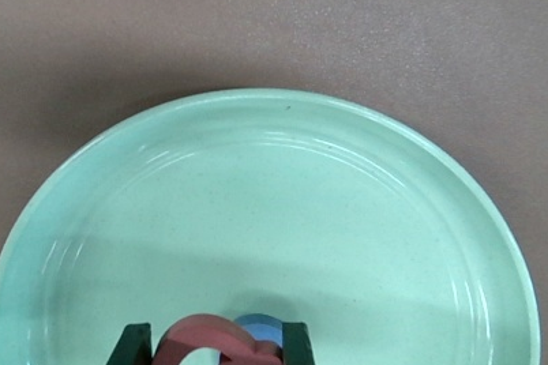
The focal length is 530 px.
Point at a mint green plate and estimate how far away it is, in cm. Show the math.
Position in the image: (288, 204)
Edge pixels: (6, 244), (527, 276)
Apparent span = √((527 − 6)² + (276 − 244)²) = 522 px
Real span ≈ 17.9 cm
Distance from the camera = focal length × real span ÷ apparent span = 530 × 17.9 ÷ 522 = 18.2 cm
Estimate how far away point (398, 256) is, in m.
0.201
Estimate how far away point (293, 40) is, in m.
0.194
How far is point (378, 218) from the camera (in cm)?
19.9
